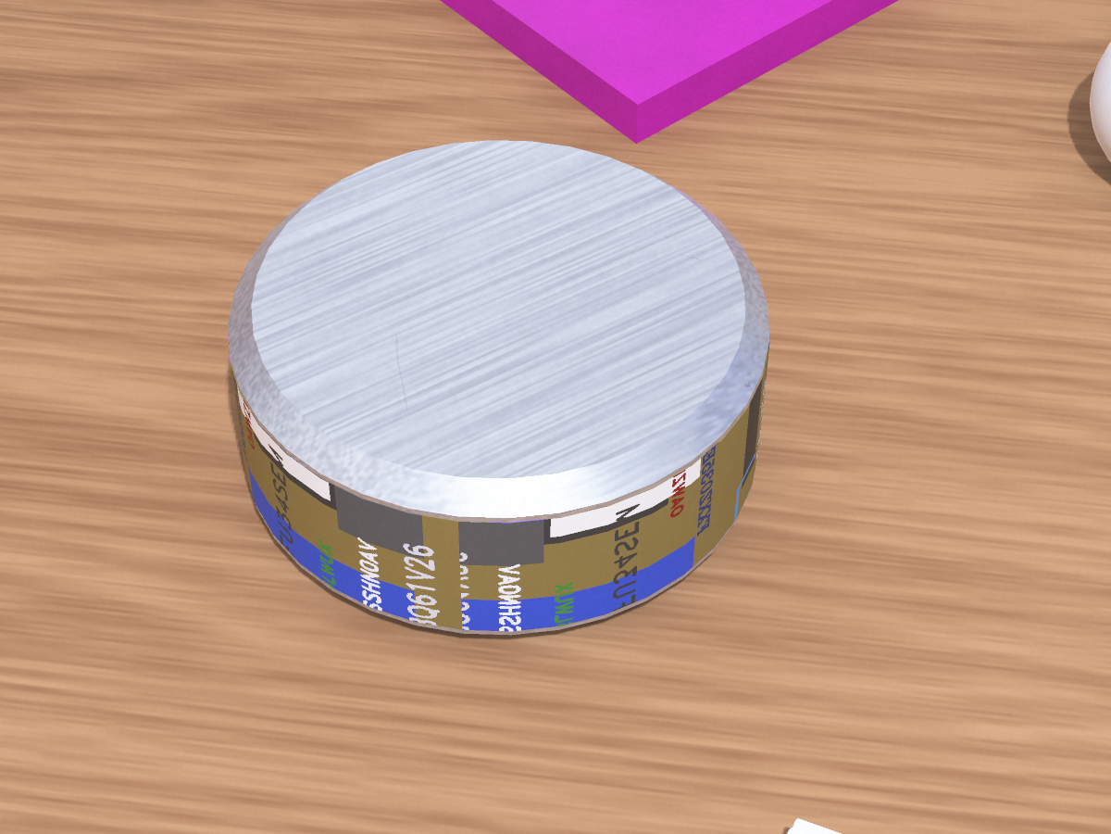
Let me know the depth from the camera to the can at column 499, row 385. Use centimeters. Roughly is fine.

34

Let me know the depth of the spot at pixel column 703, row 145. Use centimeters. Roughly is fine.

43

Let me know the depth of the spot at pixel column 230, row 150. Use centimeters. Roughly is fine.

43

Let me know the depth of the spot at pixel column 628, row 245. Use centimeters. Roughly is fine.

36

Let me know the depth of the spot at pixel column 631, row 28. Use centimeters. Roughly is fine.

44

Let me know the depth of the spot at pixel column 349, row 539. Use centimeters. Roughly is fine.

34

